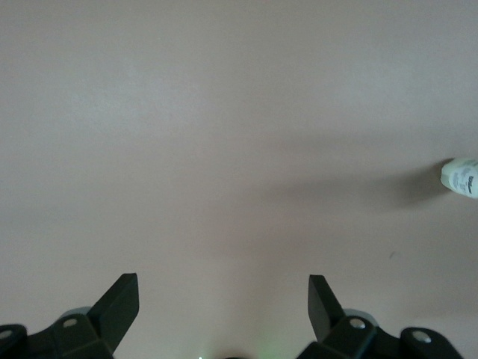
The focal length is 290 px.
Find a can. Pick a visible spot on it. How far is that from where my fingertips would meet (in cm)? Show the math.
Where the fingertips would meet: pixel (223, 292), depth ≈ 16.4 cm
Can: pixel (461, 176), depth ≈ 56.3 cm
Ahead = object depth - fingertip depth = 56.3 - 16.4 = 39.9 cm
Right of the fingertips ≈ 44.1 cm
Down from the fingertips ≈ -7.4 cm
Straight-line distance = √(ahead² + right² + down²) = √(39.9² + 44.1² + (-7.4)²) = 59.9 cm
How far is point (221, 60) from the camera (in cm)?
56.1
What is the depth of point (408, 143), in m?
0.611
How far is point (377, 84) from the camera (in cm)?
58.1
